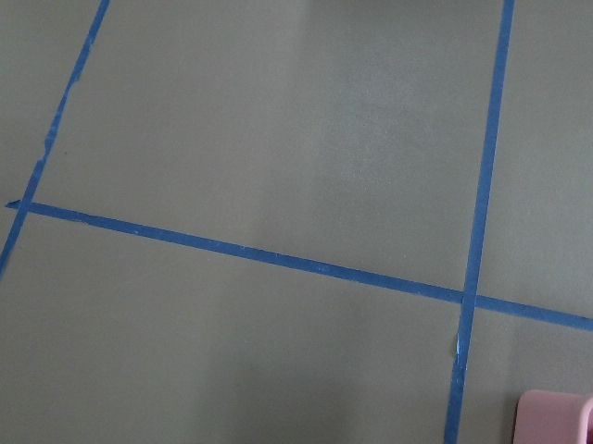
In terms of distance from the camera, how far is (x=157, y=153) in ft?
1.32

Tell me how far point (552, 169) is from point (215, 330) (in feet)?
1.05

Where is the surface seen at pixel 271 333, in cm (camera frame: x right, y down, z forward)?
(-2.1, 9.3, 35.3)

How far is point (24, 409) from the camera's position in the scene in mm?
352

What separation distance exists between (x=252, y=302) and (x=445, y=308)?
15.8 cm

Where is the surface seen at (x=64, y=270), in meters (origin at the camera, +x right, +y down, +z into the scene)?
(-0.207, 0.044, 0.379)

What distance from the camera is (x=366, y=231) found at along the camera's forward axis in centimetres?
36.8

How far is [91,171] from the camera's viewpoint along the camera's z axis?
401 millimetres

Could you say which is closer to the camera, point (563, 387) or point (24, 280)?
point (563, 387)

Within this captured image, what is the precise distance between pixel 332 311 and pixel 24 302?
26.9 cm

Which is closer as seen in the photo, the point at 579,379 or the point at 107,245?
the point at 579,379

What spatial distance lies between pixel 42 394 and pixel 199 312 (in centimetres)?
14.6

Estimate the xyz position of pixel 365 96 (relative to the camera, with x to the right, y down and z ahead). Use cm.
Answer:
(6.3, -11.6, 39.9)

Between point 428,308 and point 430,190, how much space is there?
0.10 metres

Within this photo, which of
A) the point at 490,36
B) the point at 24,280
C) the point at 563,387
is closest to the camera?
the point at 563,387

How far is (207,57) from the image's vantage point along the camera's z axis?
0.42m

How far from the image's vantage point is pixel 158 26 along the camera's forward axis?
43.6cm

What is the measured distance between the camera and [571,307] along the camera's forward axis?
0.34 meters

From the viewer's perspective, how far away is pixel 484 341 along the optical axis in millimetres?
339

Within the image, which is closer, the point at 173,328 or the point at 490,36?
the point at 173,328

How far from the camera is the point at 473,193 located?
369mm

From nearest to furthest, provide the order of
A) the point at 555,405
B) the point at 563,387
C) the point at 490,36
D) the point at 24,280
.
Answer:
the point at 555,405, the point at 563,387, the point at 24,280, the point at 490,36

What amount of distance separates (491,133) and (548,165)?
0.06 meters
